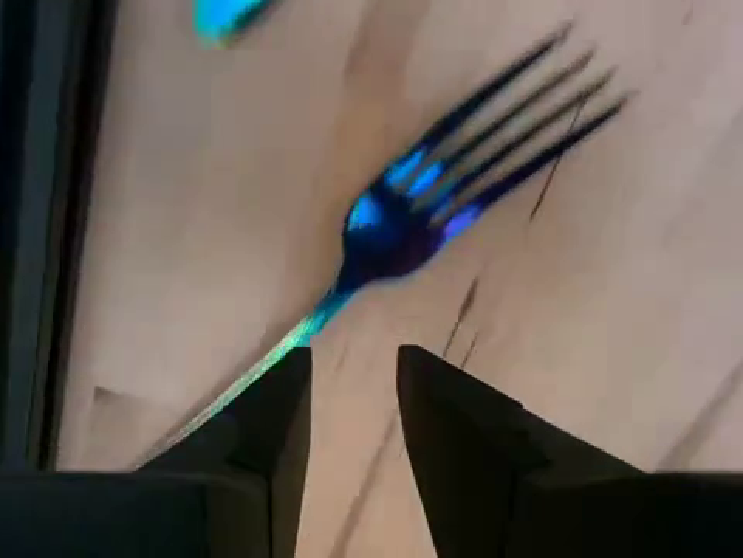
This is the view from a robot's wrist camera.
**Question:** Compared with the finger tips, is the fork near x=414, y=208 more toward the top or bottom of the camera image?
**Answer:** Top.

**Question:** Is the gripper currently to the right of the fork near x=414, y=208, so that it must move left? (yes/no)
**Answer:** No.

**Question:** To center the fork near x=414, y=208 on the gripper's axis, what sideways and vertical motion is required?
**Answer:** 15 mm to the right / 30 mm up.

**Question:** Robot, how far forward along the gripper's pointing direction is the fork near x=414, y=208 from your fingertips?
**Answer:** ~27 mm.

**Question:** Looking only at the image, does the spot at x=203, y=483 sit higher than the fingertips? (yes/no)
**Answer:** No.

